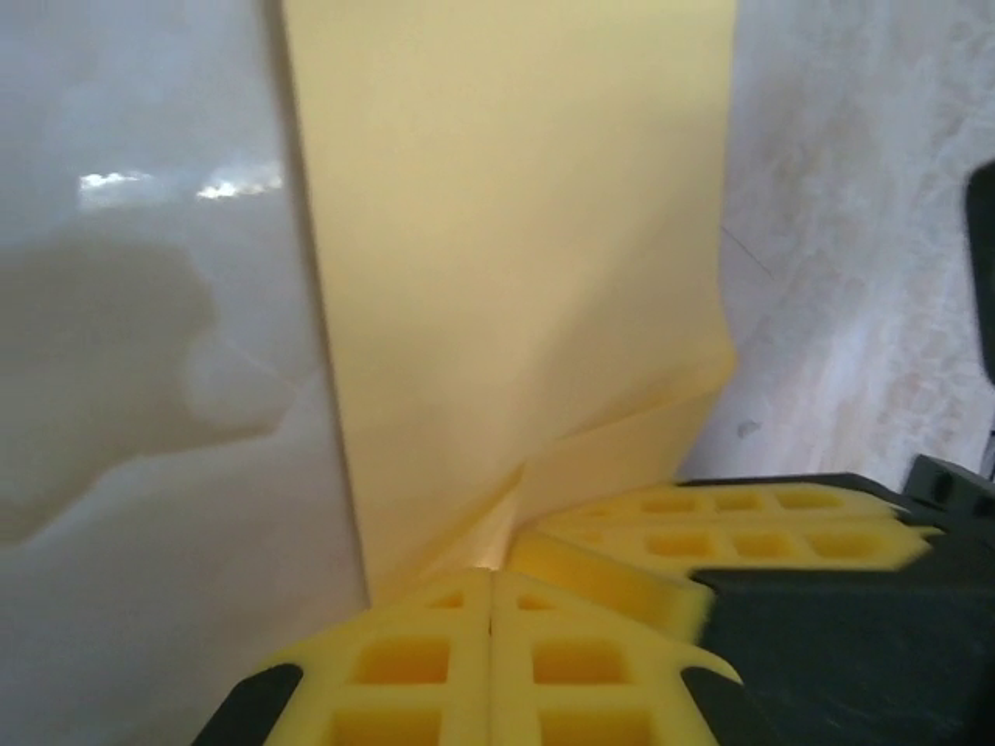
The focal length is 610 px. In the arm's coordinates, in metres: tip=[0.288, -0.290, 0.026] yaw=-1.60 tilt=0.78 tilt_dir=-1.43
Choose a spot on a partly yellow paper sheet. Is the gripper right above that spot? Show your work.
Partly yellow paper sheet: pixel (513, 156)
Going straight down, the gripper lands at: (442, 566)
Gap right in the picture: about 0.015 m
Gap up in the picture: about 0.064 m
Picture right, in the arm's axes = (cos(yaw), sin(yaw)) = (cos(-1.60), sin(-1.60)) = (-0.029, -1.000)
Picture up, in the arm's axes = (-sin(yaw), cos(yaw)) = (1.000, -0.029)
Move = gap right * picture right + gap up * picture up = 0.015 * (-0.029, -1.000) + 0.064 * (1.000, -0.029) = (0.064, -0.017) m
New position = tip + move = (0.288, -0.290) + (0.064, -0.017) = (0.352, -0.307) m
Distance to move = sqrt(0.064^2 + (-0.017)^2) = 0.066 m
Lined up (within 0.02 m)? 0.066 >= 0.02, so no
